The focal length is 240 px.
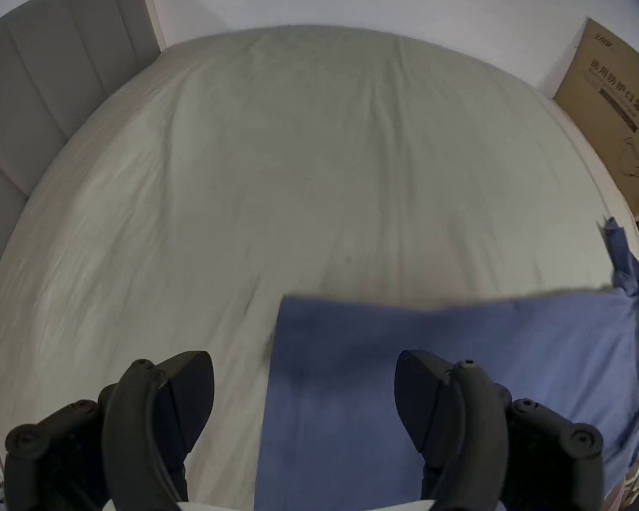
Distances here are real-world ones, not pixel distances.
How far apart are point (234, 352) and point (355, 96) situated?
0.306 metres

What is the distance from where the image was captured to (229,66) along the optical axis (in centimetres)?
31.5

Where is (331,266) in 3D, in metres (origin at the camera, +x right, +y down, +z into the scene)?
(0.008, 0.007, 0.158)

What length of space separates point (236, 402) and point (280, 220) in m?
0.125

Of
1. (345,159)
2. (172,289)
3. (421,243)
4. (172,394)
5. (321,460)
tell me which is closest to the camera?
(172,394)

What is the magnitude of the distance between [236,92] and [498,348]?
1.287ft

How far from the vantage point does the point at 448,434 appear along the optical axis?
5.6 centimetres

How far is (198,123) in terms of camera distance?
228mm

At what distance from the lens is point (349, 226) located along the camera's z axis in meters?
0.172

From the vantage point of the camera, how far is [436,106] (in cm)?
26.7

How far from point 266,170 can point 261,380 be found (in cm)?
16.2

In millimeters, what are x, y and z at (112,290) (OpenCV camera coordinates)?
(-160, 28, 140)

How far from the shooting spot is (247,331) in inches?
5.37

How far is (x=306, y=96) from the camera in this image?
25.5cm

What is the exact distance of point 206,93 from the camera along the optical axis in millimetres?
265

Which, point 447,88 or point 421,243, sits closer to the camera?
point 421,243

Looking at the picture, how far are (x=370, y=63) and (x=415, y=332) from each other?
0.425m

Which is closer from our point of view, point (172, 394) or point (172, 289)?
point (172, 394)

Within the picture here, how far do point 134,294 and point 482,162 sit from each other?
1.174 ft

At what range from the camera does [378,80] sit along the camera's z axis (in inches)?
11.44

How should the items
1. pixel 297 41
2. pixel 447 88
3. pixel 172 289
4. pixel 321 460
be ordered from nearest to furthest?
pixel 321 460
pixel 172 289
pixel 447 88
pixel 297 41

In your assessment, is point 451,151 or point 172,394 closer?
point 172,394

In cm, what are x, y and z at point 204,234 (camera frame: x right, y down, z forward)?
(-8.5, -1.5, 16.4)
